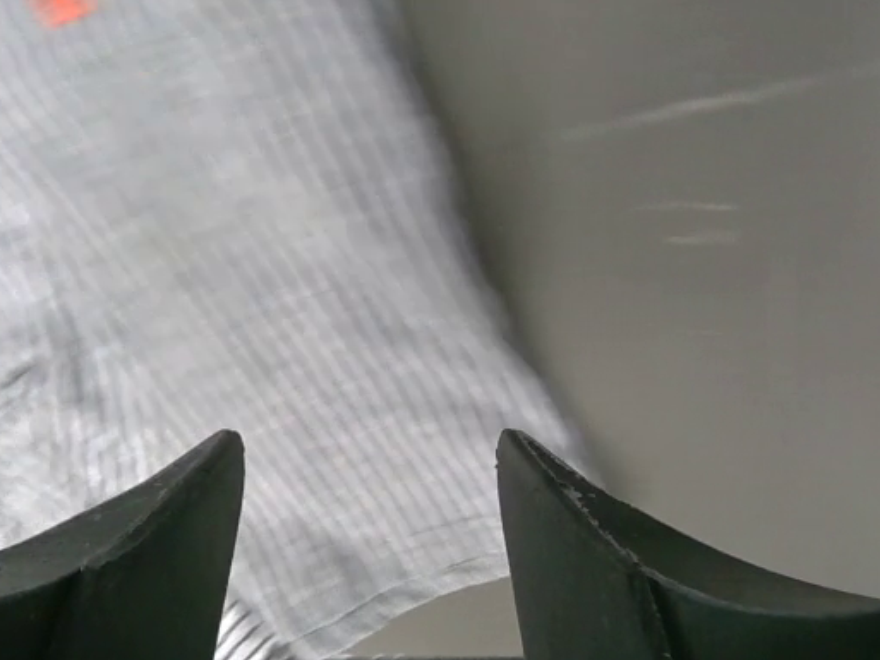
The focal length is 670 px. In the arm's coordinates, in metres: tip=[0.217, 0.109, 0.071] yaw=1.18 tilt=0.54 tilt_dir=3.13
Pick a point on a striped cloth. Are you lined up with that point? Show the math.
Striped cloth: at (148, 225)
Where the gripper would land: (416, 347)
Error right in the image ≈ -0.084 m
Error up in the image ≈ 0.034 m
Image right, in the arm's axes = (cos(yaw), sin(yaw)) = (cos(1.18), sin(1.18)) = (0.381, 0.925)
Image up, in the arm's axes = (-sin(yaw), cos(yaw)) = (-0.925, 0.381)
Move = error right × image right + error up × image up = -0.084 × (0.381, 0.925) + 0.034 × (-0.925, 0.381) = (-0.063, -0.065) m
Goal = tip + move = (0.217, 0.109) + (-0.063, -0.065) = (0.154, 0.044) m
Length of the move = √((-0.063)² + (-0.065)²) = 0.091 m
Lined up (within 0.02 m)? 0.091 ≥ 0.02, so no
